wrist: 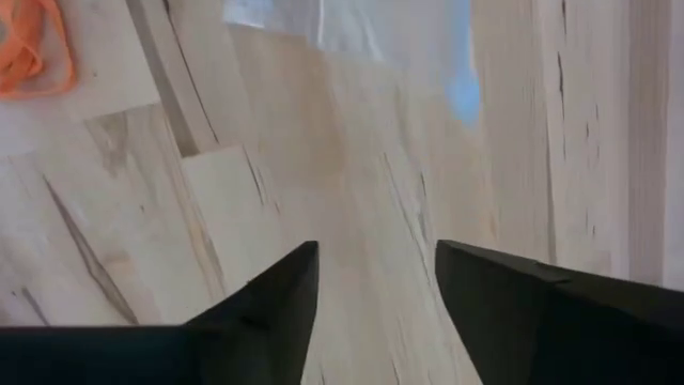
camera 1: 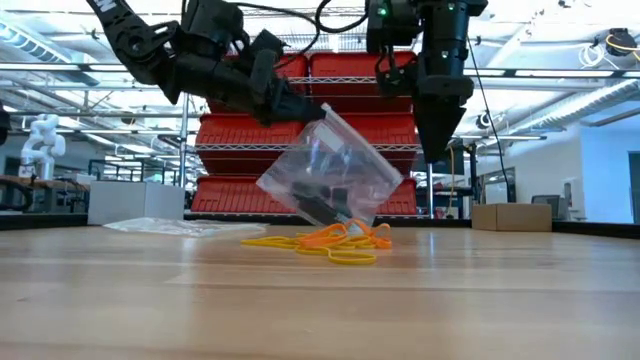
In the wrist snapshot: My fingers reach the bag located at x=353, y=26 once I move 0.6 cm left, 7.6 cm up and 11.1 cm forward.
